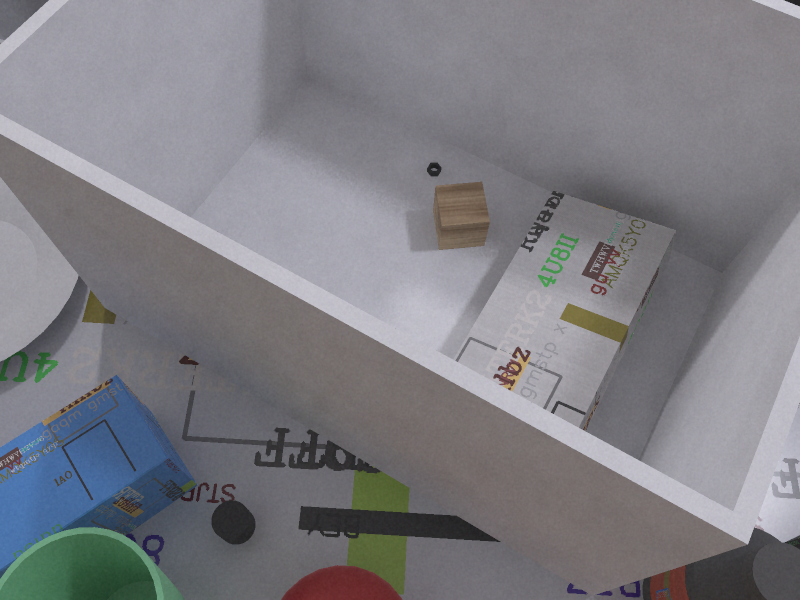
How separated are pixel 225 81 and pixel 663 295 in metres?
0.346

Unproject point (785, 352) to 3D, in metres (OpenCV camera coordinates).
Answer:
(0.155, 0.021, 0.301)

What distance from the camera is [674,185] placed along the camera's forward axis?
0.506 m

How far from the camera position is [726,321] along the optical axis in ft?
1.464

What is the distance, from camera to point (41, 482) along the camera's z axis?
0.411 meters

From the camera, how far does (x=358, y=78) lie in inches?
23.40

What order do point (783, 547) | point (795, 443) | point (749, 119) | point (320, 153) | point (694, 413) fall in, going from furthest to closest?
point (320, 153), point (795, 443), point (749, 119), point (694, 413), point (783, 547)

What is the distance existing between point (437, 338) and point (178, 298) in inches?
7.61

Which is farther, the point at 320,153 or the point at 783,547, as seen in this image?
the point at 320,153

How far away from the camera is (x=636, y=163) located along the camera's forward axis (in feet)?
1.666

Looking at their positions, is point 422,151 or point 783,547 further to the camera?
point 422,151

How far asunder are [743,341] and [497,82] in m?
0.243

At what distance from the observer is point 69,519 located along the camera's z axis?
1.320 ft

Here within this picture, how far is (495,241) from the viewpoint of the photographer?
56.2 cm

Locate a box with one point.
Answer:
[568, 306]

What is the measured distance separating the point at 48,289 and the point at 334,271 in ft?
0.661

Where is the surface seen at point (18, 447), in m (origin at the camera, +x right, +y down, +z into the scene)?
(-0.213, 0.082, 0.419)

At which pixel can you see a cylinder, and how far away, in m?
[233, 522], 0.450 m

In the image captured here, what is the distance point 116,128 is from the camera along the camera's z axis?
1.454 feet
